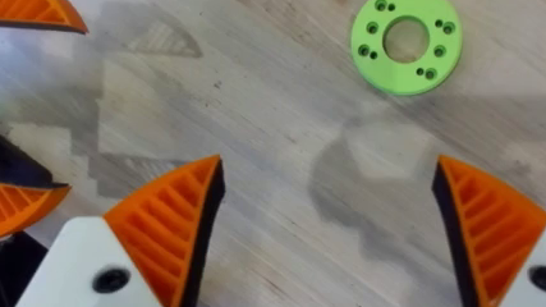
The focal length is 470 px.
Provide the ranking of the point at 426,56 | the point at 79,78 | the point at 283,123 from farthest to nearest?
the point at 79,78
the point at 283,123
the point at 426,56

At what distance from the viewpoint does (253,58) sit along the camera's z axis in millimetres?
428

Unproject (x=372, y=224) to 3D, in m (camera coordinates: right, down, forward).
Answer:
(0.090, 0.064, 0.413)

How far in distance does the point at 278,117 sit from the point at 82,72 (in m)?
0.199

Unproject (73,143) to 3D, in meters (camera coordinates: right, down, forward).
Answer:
(-0.195, -0.009, 0.483)

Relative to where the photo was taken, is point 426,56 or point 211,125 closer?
point 426,56

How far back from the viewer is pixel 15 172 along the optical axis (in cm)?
47.3

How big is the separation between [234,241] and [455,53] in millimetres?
259

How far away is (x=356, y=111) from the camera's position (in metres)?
0.408

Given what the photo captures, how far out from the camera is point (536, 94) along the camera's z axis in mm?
369

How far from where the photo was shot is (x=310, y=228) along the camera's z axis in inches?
16.88

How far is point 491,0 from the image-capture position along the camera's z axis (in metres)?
0.372

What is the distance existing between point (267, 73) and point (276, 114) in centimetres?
3.8

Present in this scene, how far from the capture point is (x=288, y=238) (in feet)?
1.427

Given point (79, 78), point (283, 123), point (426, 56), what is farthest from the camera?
point (79, 78)

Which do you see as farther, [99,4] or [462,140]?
[99,4]

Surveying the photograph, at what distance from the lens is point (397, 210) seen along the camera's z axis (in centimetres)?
40.7

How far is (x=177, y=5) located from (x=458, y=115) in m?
0.272

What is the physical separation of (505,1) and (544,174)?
14.7 centimetres

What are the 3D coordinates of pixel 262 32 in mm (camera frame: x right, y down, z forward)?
(-9, -109, 424)

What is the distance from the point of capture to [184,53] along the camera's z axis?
44.4 cm

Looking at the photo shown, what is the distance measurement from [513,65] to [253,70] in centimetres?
22.3

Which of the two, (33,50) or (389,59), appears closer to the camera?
(389,59)
